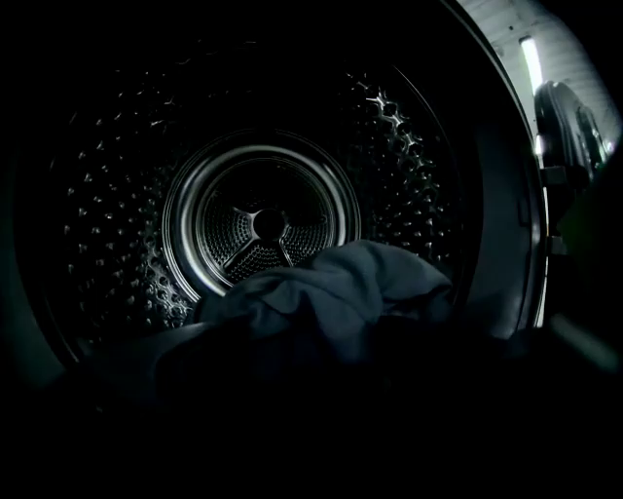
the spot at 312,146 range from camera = 0.407 m
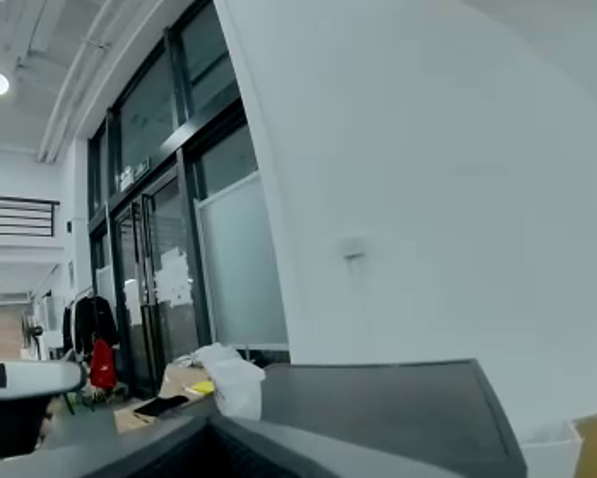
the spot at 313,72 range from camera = 1.285 m
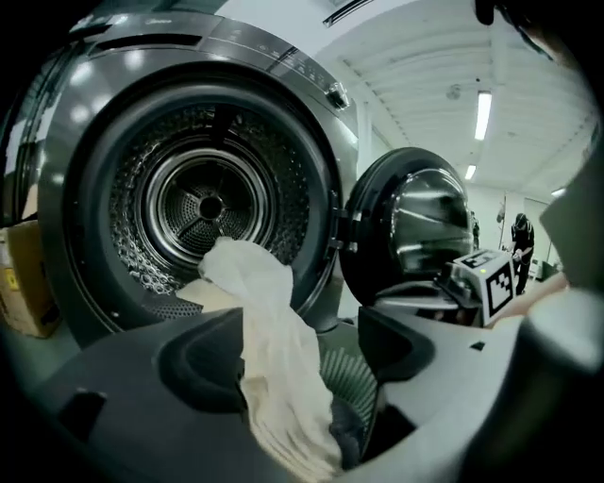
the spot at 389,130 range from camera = 2.193 m
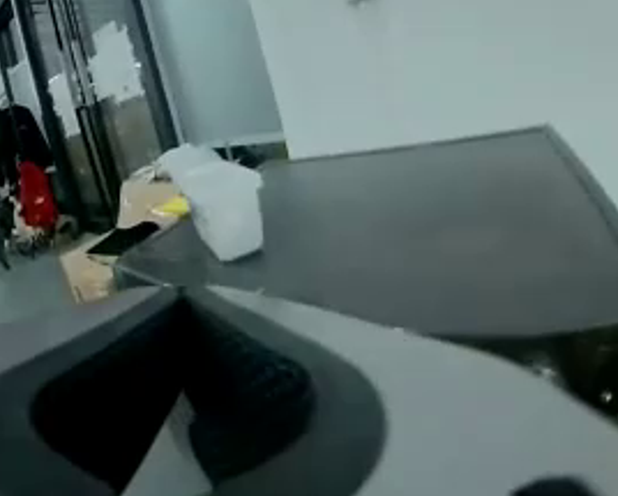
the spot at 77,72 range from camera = 1.866 m
